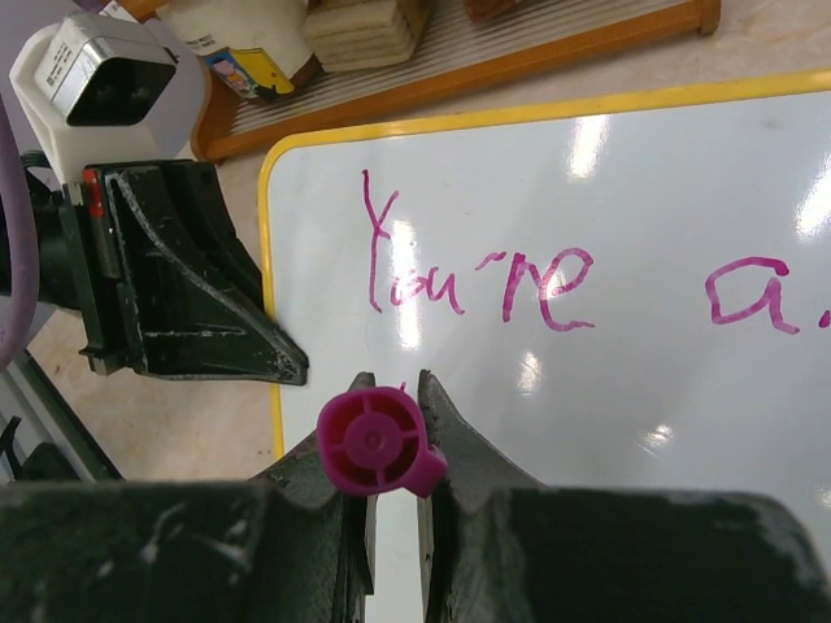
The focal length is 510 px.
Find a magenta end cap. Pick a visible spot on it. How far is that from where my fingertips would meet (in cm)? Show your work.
Where the fingertips would meet: at (402, 385), depth ≈ 14.9 cm
Magenta end cap: at (377, 451), depth ≈ 7.7 cm
Ahead = object depth − fingertip depth = 7.7 − 14.9 = -7.2 cm
Right of the fingertips ≈ -0.2 cm
Down from the fingertips ≈ 0.0 cm
Distance = √(ahead² + right² + down²) = √((-7.2)² + (-0.2)² + 0.0²) = 7.2 cm
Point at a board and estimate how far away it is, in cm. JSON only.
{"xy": [604, 266], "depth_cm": 16.7}
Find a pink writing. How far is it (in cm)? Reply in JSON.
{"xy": [771, 297], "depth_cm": 14.5}
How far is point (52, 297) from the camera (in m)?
0.25
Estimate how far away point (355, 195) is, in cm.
21.3
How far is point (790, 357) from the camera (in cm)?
14.5
